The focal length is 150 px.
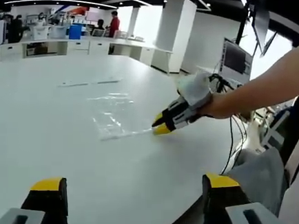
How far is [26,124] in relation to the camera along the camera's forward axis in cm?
27.8

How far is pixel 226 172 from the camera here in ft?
1.042

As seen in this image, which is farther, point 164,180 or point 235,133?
point 235,133

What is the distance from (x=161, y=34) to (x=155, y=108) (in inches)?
173.77

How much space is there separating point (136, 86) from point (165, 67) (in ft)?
12.743

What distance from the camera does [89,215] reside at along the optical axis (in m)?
0.173

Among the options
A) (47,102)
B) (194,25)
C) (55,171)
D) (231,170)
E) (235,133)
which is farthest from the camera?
(194,25)

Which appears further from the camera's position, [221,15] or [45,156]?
[221,15]

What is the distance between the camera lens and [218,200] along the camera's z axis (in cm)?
7.1

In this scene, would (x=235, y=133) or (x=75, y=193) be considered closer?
(x=75, y=193)

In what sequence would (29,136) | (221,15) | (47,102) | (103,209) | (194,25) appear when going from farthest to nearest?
(194,25), (221,15), (47,102), (29,136), (103,209)

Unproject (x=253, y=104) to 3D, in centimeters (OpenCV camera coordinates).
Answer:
(24.5, -1.6, 28.0)

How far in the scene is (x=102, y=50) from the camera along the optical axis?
247.4cm

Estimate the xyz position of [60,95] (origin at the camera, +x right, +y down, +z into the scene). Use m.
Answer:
(-0.311, -0.057, 0.441)

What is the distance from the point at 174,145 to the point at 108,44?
2664 mm

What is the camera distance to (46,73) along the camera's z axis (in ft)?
1.891

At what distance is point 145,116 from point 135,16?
657.8 centimetres

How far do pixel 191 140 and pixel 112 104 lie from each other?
0.288 metres

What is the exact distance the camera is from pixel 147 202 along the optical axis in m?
0.227

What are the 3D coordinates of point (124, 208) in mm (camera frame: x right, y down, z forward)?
(-38, 163, 204)

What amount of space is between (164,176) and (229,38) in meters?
4.882

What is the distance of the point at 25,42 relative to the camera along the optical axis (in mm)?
1397

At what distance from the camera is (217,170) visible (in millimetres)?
339
